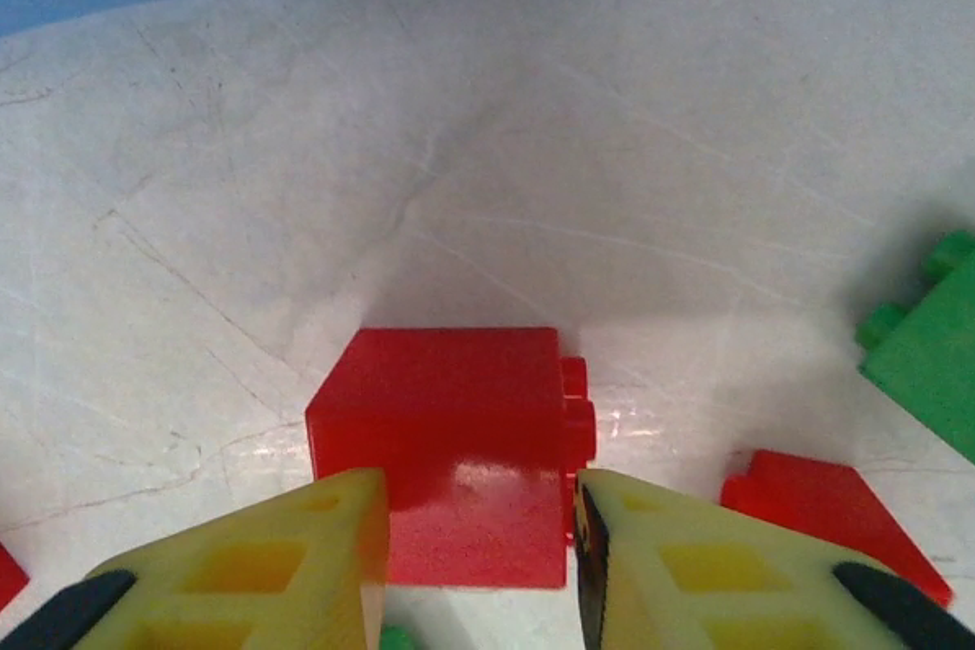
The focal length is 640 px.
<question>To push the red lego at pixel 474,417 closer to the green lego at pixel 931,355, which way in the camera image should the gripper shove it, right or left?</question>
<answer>right</answer>
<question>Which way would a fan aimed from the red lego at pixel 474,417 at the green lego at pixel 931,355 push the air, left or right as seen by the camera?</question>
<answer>right</answer>
